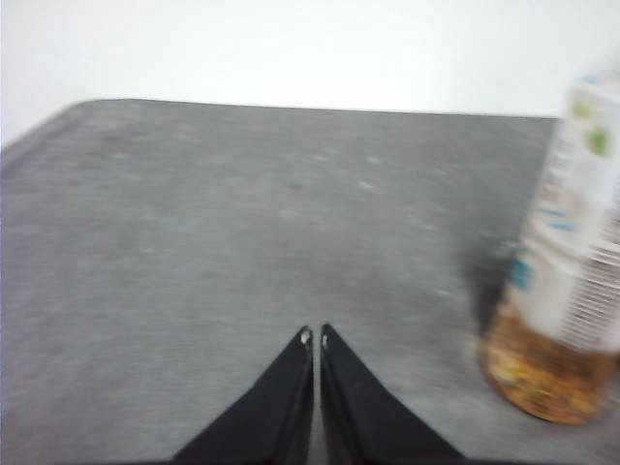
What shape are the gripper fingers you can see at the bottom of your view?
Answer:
They are dark wedges that taper to narrow tips.
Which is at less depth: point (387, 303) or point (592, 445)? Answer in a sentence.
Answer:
When point (387, 303) and point (592, 445) are compared by distance to the camera, the closer is point (592, 445).
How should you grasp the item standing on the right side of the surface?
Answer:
Gently around its sides, keeping it upright.
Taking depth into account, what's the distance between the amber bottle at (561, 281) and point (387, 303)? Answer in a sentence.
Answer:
The segment joining the amber bottle at (561, 281) and point (387, 303) has a length of 5.3 inches.
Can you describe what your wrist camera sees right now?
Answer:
A dark grey, mottled surface fills most of the view, with a plain white background beyond its far edge. On the right stands a labelled container, partly cut off by the frame. The dark tips of your gripper reach in from the bottom, and the rest of the surface looks empty.
